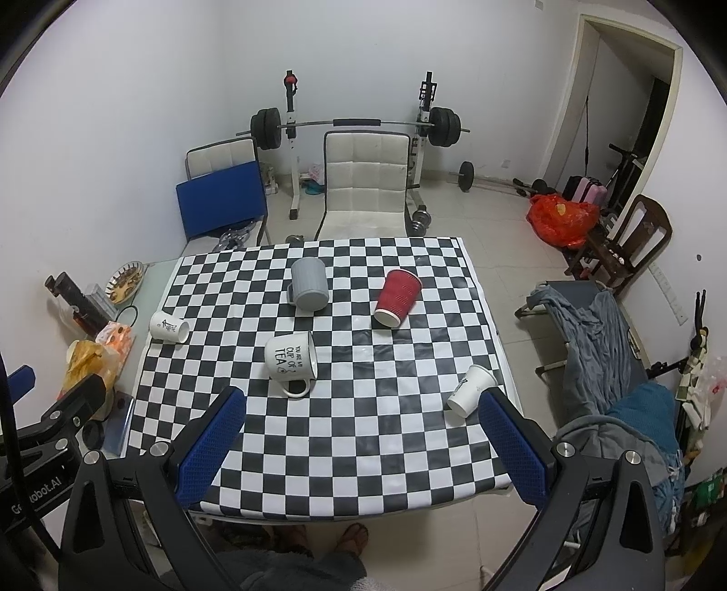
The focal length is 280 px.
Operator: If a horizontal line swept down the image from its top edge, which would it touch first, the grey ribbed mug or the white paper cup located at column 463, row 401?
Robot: the grey ribbed mug
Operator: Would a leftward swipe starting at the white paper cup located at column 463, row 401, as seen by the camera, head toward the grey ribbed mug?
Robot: yes
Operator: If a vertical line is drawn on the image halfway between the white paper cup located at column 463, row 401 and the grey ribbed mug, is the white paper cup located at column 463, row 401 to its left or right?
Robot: right
